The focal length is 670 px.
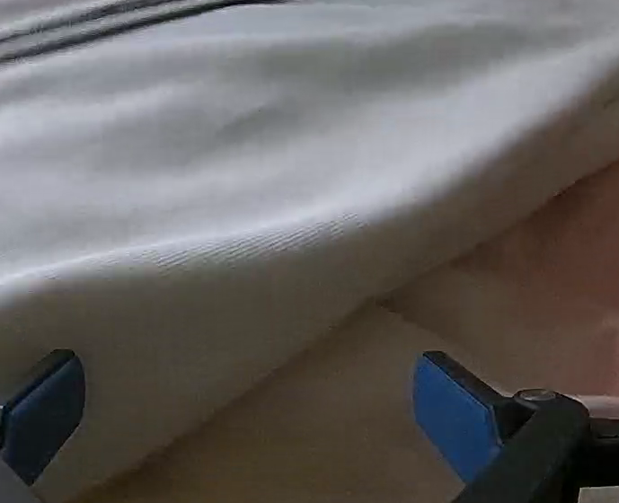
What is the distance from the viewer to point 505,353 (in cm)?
22.5

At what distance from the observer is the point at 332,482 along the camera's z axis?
19.6 cm

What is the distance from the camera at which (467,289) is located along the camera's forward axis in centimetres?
24.5

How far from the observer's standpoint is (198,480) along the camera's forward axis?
0.191 m

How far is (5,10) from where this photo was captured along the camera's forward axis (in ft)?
0.947

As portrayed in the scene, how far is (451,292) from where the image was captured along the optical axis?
9.57 inches
